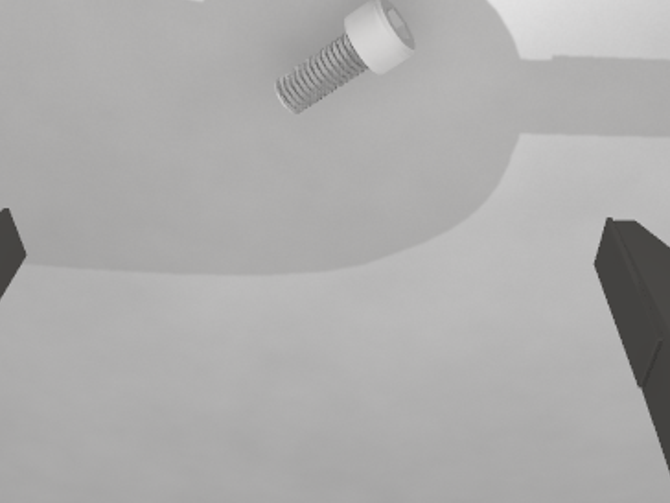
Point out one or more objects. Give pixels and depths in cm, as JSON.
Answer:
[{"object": "bolt", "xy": [348, 56], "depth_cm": 15.1}]

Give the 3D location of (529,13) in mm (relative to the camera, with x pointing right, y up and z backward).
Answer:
(45, 55, -153)

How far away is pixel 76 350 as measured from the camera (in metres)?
0.25

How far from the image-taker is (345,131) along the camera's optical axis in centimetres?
17.9

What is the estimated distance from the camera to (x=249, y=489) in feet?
1.01

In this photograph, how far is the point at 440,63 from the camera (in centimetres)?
16.3

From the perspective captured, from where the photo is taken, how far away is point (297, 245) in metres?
0.21

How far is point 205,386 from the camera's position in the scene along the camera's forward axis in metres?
0.26

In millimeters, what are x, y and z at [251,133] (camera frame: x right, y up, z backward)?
(-22, 32, -182)

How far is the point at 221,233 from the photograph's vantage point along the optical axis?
0.680ft

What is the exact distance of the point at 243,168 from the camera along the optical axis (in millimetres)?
190
